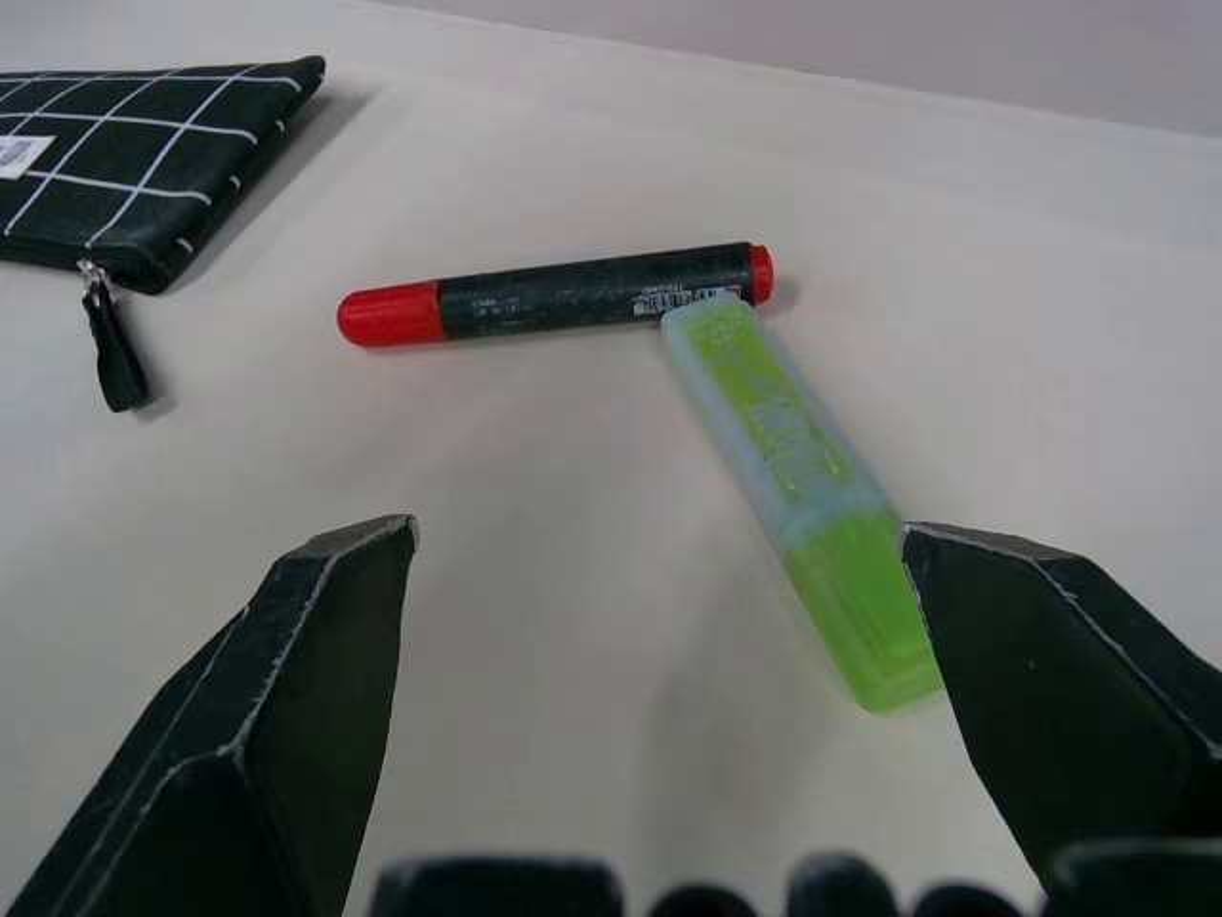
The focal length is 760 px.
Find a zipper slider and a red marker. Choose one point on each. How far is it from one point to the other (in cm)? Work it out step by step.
Zipper slider: at (125, 386), depth ≈ 22.4 cm
Red marker: at (634, 287), depth ≈ 21.3 cm
Gap across the image ≈ 15.4 cm
Depth gap = 22.4 - 21.3 = 1.1 cm
Straight-line distance = √(gap across the image² + depth gap²) = √(15.4² + 1.1²) = 15.4 cm
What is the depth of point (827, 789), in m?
0.142
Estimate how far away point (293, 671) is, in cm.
6.4
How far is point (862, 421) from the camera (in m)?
0.192
